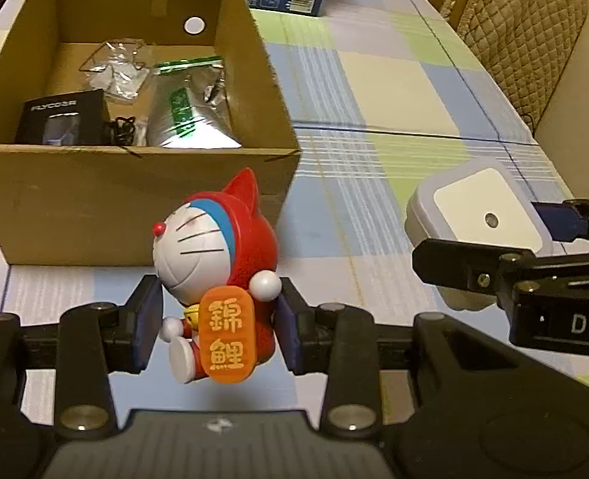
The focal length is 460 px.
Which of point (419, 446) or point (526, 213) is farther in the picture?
point (526, 213)

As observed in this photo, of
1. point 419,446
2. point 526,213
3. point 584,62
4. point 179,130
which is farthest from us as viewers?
point 584,62

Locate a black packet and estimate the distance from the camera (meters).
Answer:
(60, 121), 0.337 meters

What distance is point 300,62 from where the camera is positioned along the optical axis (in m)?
0.579

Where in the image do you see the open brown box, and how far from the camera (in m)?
[133, 179], 0.257 m

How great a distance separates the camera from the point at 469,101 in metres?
0.638

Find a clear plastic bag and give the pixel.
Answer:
(122, 67)

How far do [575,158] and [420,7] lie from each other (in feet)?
1.933

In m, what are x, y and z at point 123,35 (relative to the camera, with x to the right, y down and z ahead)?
(-0.205, -0.247, 0.489)

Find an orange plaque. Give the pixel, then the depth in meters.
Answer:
[226,335], 0.130 meters

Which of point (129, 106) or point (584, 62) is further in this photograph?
point (584, 62)

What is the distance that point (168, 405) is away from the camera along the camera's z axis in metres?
0.300

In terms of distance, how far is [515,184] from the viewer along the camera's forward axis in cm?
21.3

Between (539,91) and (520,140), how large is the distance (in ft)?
1.886

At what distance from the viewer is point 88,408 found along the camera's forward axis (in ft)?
0.206

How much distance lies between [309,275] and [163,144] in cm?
16.8

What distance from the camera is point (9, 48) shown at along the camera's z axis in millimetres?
284

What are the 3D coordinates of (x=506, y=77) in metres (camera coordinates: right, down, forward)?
(0.536, -0.372, 0.991)

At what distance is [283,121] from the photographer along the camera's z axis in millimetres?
299

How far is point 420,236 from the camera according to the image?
0.652 feet

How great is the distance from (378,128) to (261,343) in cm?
44.6

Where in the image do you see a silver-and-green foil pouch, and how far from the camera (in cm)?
(191, 111), 38.7 cm
